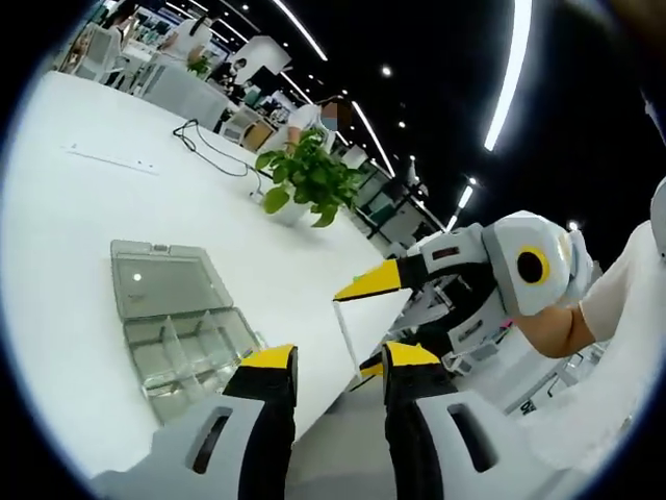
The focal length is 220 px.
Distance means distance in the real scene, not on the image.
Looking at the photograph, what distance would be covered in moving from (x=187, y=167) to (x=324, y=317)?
544 millimetres

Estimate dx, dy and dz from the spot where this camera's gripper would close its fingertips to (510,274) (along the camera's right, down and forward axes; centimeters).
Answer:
(12.1, -4.0, 0.6)

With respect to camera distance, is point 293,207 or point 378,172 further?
point 378,172

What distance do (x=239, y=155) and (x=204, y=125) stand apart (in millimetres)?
300

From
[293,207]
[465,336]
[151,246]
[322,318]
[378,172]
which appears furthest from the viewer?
[378,172]

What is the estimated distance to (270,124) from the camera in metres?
4.24

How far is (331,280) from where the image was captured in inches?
26.53

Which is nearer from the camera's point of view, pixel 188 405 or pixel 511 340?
pixel 188 405

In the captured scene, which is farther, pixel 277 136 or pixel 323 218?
pixel 277 136

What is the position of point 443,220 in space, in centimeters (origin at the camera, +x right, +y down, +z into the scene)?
(283.8, -76.4, 536.6)

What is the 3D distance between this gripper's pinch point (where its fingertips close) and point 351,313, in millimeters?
506

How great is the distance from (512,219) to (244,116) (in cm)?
295.3

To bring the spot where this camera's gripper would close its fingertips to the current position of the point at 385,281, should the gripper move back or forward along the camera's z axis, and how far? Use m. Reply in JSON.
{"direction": "forward", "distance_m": 0.031}

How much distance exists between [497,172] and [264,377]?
163.00 inches

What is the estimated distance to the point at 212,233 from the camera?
392 millimetres

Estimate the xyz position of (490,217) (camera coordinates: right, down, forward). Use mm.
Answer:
(3347, -693, 3930)

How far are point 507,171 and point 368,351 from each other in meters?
3.73

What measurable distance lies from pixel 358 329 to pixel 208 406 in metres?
0.55

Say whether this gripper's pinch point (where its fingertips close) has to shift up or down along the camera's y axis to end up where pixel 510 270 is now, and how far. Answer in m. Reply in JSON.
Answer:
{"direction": "up", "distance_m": 0.043}

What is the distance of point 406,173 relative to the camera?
204.6cm

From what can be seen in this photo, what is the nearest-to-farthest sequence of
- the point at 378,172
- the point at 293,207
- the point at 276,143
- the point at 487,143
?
the point at 293,207
the point at 276,143
the point at 487,143
the point at 378,172

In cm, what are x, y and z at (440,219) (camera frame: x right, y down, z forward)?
(279.6, -80.4, 547.4)

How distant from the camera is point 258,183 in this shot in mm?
823

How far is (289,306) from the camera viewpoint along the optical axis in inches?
16.63

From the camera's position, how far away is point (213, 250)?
36.2cm

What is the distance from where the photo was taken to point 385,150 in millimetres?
5223

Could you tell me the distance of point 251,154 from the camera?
1089mm
